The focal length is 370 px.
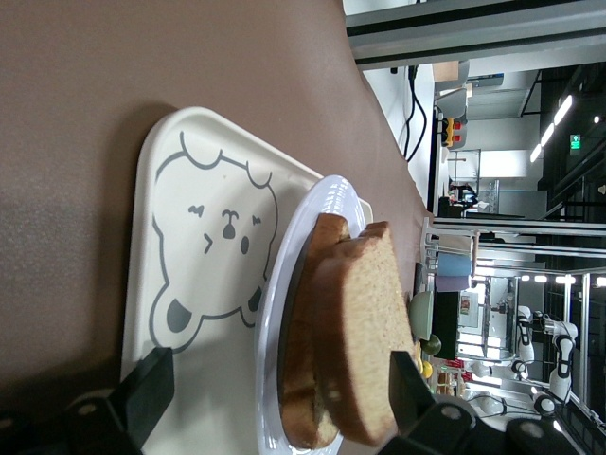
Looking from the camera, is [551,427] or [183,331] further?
[183,331]

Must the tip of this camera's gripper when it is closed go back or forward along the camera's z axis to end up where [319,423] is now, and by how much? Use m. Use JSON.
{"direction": "forward", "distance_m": 0.048}

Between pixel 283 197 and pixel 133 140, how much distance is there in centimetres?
13.2

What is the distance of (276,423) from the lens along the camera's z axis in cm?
20.0

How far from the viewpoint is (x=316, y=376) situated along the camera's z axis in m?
0.19

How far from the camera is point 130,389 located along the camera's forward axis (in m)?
0.12

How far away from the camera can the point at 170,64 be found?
0.534 feet

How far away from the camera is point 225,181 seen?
202 millimetres

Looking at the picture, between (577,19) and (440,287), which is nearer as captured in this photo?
(577,19)

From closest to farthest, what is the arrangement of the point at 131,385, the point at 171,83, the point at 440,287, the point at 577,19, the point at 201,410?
the point at 131,385
the point at 171,83
the point at 201,410
the point at 577,19
the point at 440,287

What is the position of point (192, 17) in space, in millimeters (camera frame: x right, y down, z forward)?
(-54, -102, 174)

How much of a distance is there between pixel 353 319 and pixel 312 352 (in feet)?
0.11

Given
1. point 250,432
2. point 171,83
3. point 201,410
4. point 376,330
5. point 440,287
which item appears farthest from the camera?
point 440,287

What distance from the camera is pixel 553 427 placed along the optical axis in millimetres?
97

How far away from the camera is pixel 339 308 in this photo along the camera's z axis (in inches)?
7.05

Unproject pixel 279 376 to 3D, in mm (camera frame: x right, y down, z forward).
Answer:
(-14, 81, 204)

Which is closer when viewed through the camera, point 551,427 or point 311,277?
point 551,427

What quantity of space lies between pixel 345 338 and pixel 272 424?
0.217 ft

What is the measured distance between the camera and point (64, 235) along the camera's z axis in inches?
4.81

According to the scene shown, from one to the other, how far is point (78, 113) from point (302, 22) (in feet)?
0.71

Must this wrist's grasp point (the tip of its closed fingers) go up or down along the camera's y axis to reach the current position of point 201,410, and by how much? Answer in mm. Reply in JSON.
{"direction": "down", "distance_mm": 31}

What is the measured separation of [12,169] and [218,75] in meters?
0.12

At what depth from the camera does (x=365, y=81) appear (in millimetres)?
472

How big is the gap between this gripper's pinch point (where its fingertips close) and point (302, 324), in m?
0.04

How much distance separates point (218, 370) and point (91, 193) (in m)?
0.12

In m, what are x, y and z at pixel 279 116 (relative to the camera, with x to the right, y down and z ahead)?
(-0.018, -0.082, 0.260)

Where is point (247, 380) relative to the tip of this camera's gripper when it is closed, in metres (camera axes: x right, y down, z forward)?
(-0.027, 0.032, 0.068)
